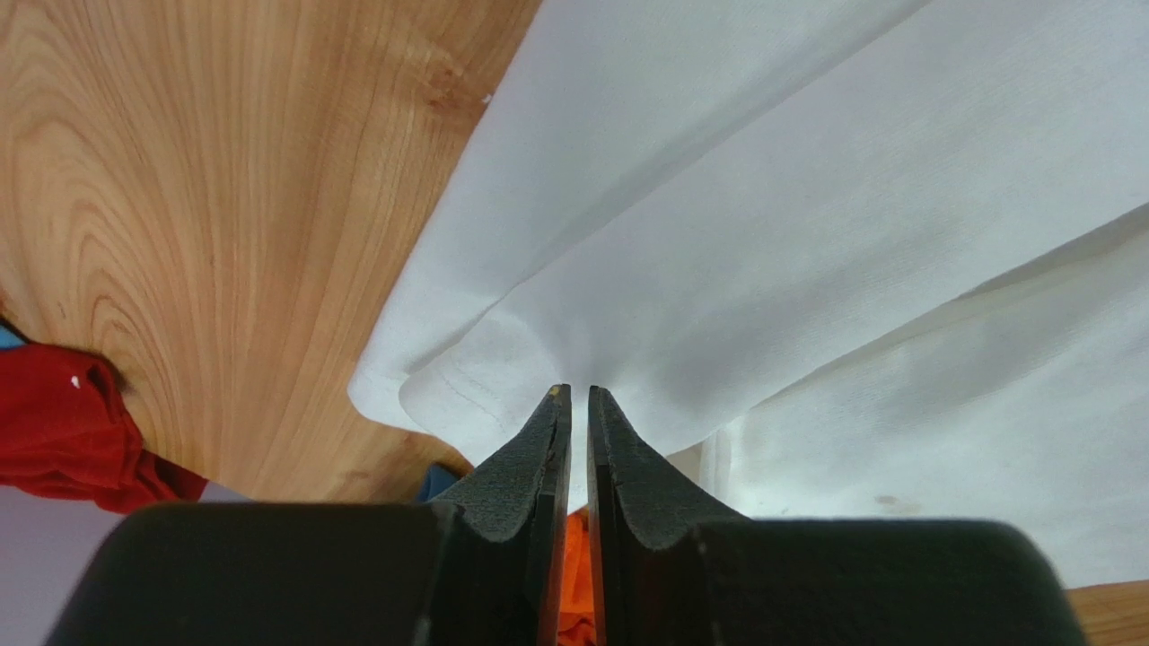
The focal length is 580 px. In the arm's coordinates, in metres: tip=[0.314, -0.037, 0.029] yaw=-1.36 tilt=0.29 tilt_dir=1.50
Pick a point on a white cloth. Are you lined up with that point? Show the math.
White cloth: at (759, 171)
Spot straight below the gripper: (593, 367)
Error right in the picture ≈ 0.030 m
Error up in the picture ≈ 0.064 m
Picture right, in the arm's axes = (cos(yaw), sin(yaw)) = (cos(-1.36), sin(-1.36)) = (0.209, -0.978)
Picture up, in the arm's axes = (-sin(yaw), cos(yaw)) = (0.978, 0.209)
Move = error right · picture right + error up · picture up = 0.030 · (0.209, -0.978) + 0.064 · (0.978, 0.209) = (0.069, -0.016) m
Goal = tip + move = (0.314, -0.037) + (0.069, -0.016) = (0.383, -0.053) m
Distance to move = √(0.069² + (-0.016)²) = 0.071 m
Lined up (within 0.02 m)? 0.071 ≥ 0.02, so no
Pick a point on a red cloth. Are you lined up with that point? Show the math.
Red cloth: at (74, 456)
Spot straight below the gripper: (593, 367)
Error right in the picture ≈ -0.279 m
Error up in the picture ≈ -0.148 m
Picture right, in the arm's axes = (cos(yaw), sin(yaw)) = (cos(-1.36), sin(-1.36)) = (0.209, -0.978)
Picture up, in the arm's axes = (-sin(yaw), cos(yaw)) = (0.978, 0.209)
Move = error right · picture right + error up · picture up = -0.279 · (0.209, -0.978) + (-0.148) · (0.978, 0.209) = (-0.203, 0.242) m
Goal = tip + move = (0.314, -0.037) + (-0.203, 0.242) = (0.111, 0.205) m
Distance to move = √((-0.203)² + 0.242²) = 0.316 m
Lined up (within 0.02 m)? 0.316 ≥ 0.02, so no
